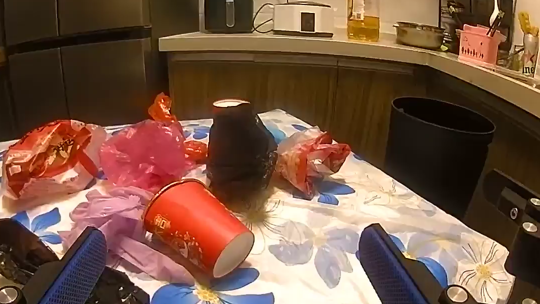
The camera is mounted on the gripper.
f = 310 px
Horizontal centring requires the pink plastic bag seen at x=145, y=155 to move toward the right.
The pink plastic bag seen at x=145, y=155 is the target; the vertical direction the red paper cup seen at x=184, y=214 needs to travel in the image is up.
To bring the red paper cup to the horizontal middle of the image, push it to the right.
